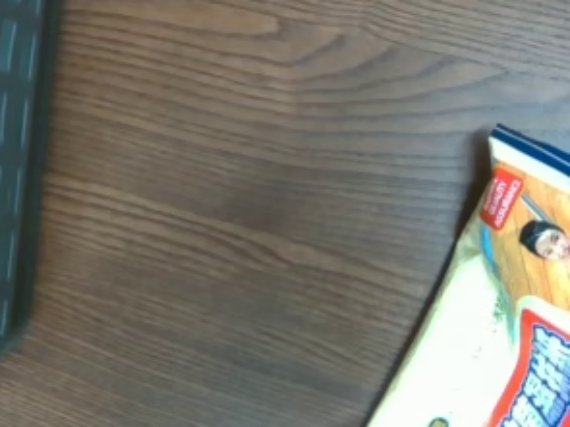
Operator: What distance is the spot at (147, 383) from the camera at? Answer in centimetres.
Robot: 38.0 centimetres
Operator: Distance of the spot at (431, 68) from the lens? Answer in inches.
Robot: 13.7 inches
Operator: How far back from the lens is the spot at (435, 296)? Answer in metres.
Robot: 0.349 metres
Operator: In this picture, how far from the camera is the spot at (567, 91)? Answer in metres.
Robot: 0.337 metres
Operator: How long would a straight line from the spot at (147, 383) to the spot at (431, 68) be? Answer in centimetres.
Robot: 24.8 centimetres
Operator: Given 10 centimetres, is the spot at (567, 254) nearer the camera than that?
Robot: no
